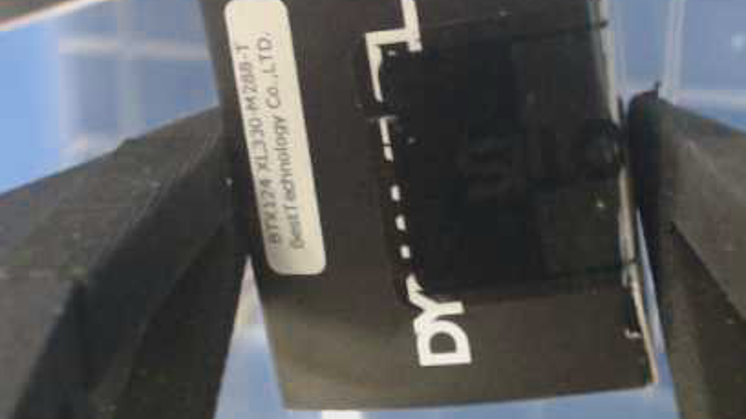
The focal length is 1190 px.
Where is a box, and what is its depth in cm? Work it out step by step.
Position in the image: (437, 154)
Opposite edges: (235, 174), (621, 131)
Apparent size = sqrt((621 - 235)**2 + (174 - 131)**2) = 388 px
True size ~ 4.0 cm
Distance from the camera = focal length * true size / apparent size = 1190 * 4.0 / 388 = 12.3 cm
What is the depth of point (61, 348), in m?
0.090
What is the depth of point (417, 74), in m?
0.120
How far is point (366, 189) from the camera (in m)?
0.125
